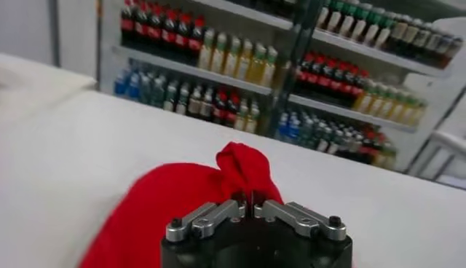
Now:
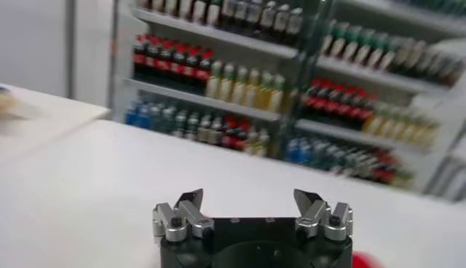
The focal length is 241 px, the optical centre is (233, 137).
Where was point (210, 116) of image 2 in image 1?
[201, 87]
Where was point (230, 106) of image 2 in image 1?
[222, 78]
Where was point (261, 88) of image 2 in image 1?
[254, 61]
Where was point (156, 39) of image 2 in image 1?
[145, 3]
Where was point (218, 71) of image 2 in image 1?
[211, 41]
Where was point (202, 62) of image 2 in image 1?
[194, 31]
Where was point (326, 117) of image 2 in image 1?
[318, 93]
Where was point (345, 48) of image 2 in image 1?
[342, 22]
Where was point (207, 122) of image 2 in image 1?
[199, 94]
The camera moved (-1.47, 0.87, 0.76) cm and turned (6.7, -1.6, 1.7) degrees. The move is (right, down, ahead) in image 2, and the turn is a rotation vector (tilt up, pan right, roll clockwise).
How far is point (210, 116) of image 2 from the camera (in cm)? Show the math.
In image 1: (201, 87)
Lens distortion: small
Without the rotation = (201, 87) rotated by (-6.7, 1.6, -1.7) degrees = (207, 117)
Parallax in x = 207 - 210 = -3 px, too small to triangulate
Depth by eye ~ 155.4 cm
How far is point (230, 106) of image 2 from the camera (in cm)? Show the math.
In image 1: (222, 78)
Lens distortion: small
Without the rotation = (222, 78) rotated by (-6.7, 1.6, -1.7) degrees = (228, 107)
Parallax in x = 228 - 230 = -2 px, too small to triangulate
Depth by eye ~ 136.2 cm
